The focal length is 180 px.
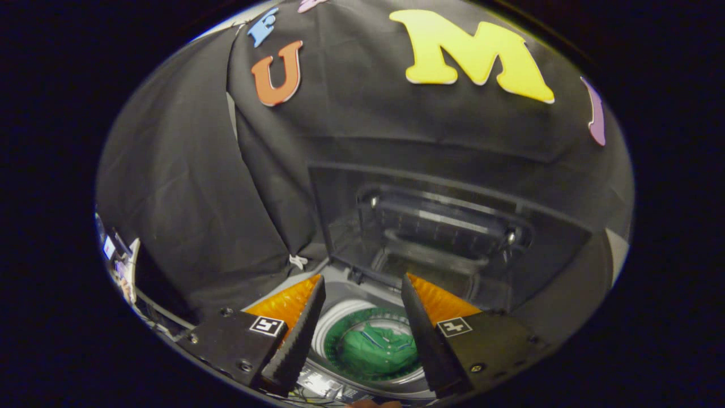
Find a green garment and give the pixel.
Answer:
[376, 352]

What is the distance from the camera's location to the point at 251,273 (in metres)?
0.937

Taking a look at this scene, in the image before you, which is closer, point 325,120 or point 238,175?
point 325,120

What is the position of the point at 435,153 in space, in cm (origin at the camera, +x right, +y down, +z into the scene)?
(17.7, -15.5, 43.3)

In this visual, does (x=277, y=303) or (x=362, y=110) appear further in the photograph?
(x=362, y=110)

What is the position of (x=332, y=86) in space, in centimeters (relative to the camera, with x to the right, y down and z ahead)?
(-10.5, -41.2, 42.4)

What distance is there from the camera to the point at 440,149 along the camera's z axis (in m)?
0.420

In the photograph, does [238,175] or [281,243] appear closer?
[238,175]

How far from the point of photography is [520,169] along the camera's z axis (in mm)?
333

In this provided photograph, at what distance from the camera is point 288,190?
828mm

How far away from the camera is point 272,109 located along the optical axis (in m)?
0.560

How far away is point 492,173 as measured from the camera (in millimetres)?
385

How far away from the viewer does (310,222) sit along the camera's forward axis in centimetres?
94.4

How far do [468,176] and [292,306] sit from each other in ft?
1.600

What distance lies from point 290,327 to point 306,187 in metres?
0.751

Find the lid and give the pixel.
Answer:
(442, 223)

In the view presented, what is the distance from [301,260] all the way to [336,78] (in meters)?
1.082

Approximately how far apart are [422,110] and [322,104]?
31.3cm

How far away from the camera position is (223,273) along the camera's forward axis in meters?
0.808

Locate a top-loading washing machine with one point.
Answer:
(363, 289)
